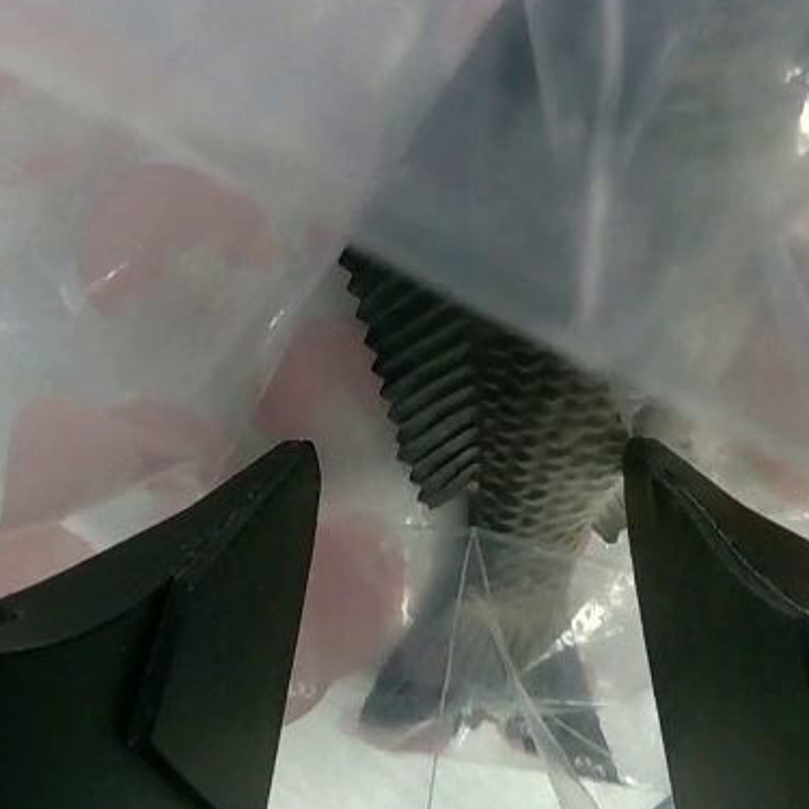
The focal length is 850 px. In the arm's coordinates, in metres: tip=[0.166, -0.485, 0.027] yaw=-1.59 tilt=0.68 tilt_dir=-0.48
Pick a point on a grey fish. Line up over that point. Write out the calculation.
Grey fish: pixel (486, 406)
Where the gripper would land: (460, 450)
Error right in the image ≈ 0.004 m
Error up in the image ≈ 0.009 m
Image right, in the arm's axes = (cos(yaw), sin(yaw)) = (cos(-1.59), sin(-1.59)) = (-0.019, -1.000)
Image up, in the arm's axes = (-sin(yaw), cos(yaw)) = (1.000, -0.019)
Move = error right × image right + error up × image up = 0.004 × (-0.019, -1.000) + 0.009 × (1.000, -0.019) = (0.009, -0.004) m
Target = tip + move = (0.166, -0.485) + (0.009, -0.004) = (0.175, -0.489) m
Distance to move = √(0.009² + (-0.004)²) = 0.010 m
Lined up before moving (within 0.02 m)? 0.010 < 0.02, so yes
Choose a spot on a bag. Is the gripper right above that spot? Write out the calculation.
Bag: pixel (87, 93)
Where the gripper would land: (460, 450)
Error right in the image ≈ -0.056 m
Error up in the image ≈ 0.063 m
Image right, in the arm's axes = (cos(yaw), sin(yaw)) = (cos(-1.59), sin(-1.59)) = (-0.019, -1.000)
Image up, in the arm's axes = (-sin(yaw), cos(yaw)) = (1.000, -0.019)
Move = error right × image right + error up × image up = -0.056 × (-0.019, -1.000) + 0.063 × (1.000, -0.019) = (0.064, 0.055) m
Target = tip + move = (0.166, -0.485) + (0.064, 0.055) = (0.230, -0.430) m
Distance to move = √(0.064² + 0.055²) = 0.084 m
Lined up (within 0.02 m)? 0.084 ≥ 0.02, so no
